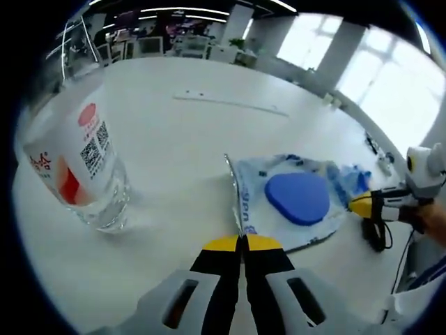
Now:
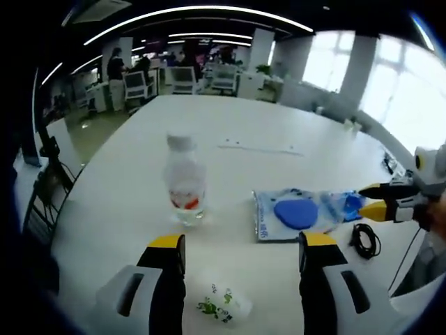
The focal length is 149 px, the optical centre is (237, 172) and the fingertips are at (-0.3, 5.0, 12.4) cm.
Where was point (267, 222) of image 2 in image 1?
[254, 218]
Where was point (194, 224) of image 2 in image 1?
[120, 229]
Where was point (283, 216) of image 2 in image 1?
[282, 202]
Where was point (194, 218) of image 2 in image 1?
[112, 222]
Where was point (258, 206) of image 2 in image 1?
[237, 187]
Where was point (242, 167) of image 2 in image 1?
[206, 123]
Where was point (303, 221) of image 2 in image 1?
[312, 210]
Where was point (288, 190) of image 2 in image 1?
[284, 156]
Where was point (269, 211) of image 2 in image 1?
[257, 196]
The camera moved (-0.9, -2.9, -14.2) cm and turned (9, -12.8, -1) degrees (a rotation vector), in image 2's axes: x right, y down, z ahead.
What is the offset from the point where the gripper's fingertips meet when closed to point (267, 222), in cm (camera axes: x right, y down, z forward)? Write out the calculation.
In image 1: (254, 218)
Lens distortion: too large to triangulate
Depth ≈ 26.7 cm
Right of the camera ≈ 5.6 cm
Down from the camera ≈ 9.6 cm
Offset = (right, down, depth) − fingertips = (5.6, 9.6, 26.7) − (-0.3, 5.0, 12.4) = (5.9, 4.6, 14.3) cm
Would closing now pinch that exact spot? no
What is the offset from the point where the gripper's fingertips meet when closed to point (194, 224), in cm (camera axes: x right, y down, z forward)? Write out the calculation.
In image 1: (120, 229)
Lens distortion: too large to triangulate
Depth ≈ 24.2 cm
Right of the camera ≈ -7.7 cm
Down from the camera ≈ 9.2 cm
Offset = (right, down, depth) − fingertips = (-7.7, 9.2, 24.2) − (-0.3, 5.0, 12.4) = (-7.4, 4.2, 11.8) cm
Would closing now pinch that exact spot? no
